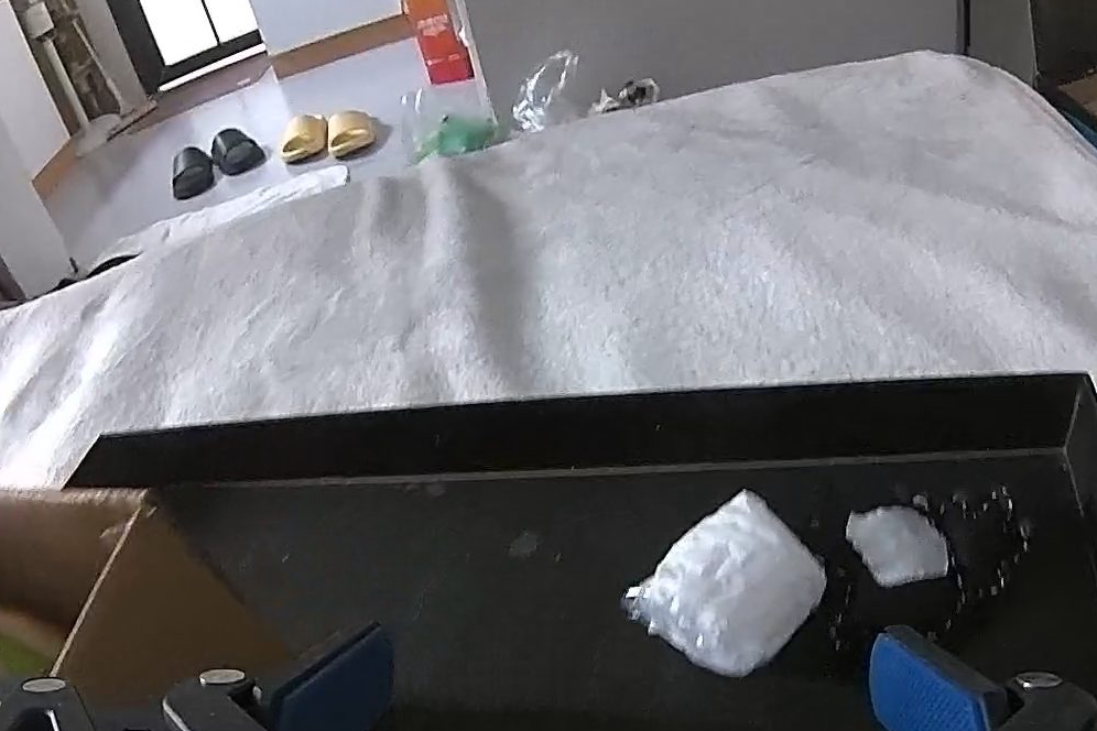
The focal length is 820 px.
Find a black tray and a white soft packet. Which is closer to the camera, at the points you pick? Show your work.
Black tray: pixel (487, 531), depth ≈ 27.7 cm
White soft packet: pixel (738, 585), depth ≈ 20.9 cm
Depths: 20.9 < 27.7
Answer: white soft packet
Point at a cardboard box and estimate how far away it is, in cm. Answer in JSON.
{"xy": [438, 48], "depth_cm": 180.6}
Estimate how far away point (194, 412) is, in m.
0.379
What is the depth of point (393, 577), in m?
0.270
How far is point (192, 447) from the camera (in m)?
0.312
